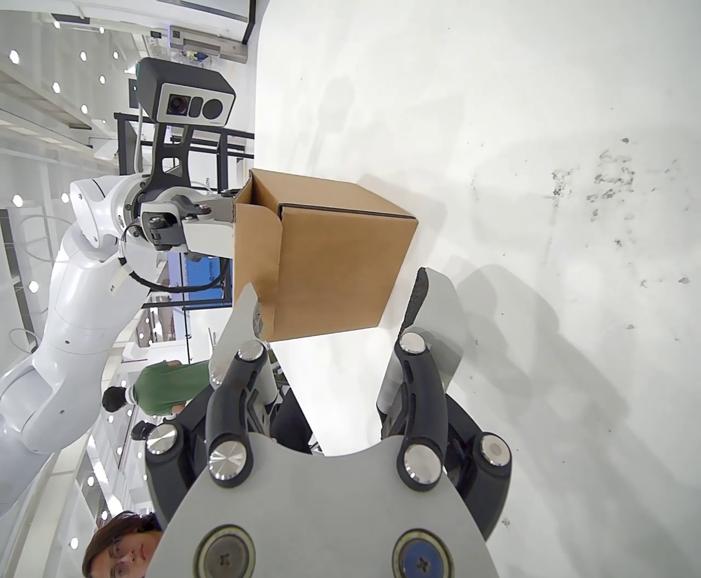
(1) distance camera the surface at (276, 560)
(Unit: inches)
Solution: approximately 1.7 inches
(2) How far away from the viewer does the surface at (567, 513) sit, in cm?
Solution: approximately 8.5 centimetres
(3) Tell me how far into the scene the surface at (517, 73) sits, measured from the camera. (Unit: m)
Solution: approximately 0.096 metres
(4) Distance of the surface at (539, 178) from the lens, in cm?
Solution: approximately 9.3 centimetres
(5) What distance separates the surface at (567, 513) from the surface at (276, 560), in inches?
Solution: approximately 4.4 inches
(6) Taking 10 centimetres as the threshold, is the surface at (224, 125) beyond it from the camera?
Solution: yes
